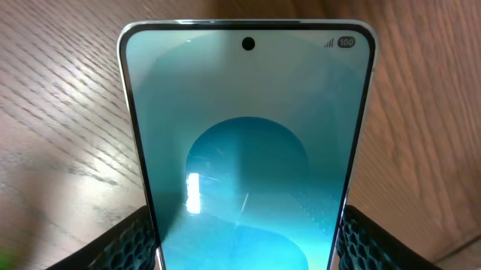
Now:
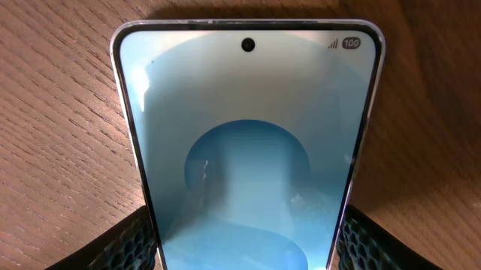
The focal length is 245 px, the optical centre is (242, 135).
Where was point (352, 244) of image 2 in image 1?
on the gripper
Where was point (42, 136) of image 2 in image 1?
[106, 52]
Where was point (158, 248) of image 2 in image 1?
on the gripper
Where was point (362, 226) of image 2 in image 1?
on the gripper
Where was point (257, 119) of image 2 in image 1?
moved
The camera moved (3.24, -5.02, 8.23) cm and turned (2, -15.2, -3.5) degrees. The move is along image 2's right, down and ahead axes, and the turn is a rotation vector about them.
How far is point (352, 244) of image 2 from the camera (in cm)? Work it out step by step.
Match in image 1: it moves with the camera, so can't triangulate
Depth ≈ 8.7 cm
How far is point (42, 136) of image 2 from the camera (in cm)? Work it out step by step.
Match in image 1: (106, 52)
Lens distortion: small
Without the rotation = (106, 52) rotated by (-2, 15.2, 3.5) degrees = (187, 64)
Parallax in x = 187 − 42 = 145 px
Pixels from centre = 187 − 242 = -55 px
Depth = (focal length × move right − pixels from centre × move ahead) ÷ parallax = (245 × 3.24 − (-55) × 8.23) ÷ 145 = (793.8 − (-452.65)) ÷ 145 = 1246.45 ÷ 145 = 8.6 cm
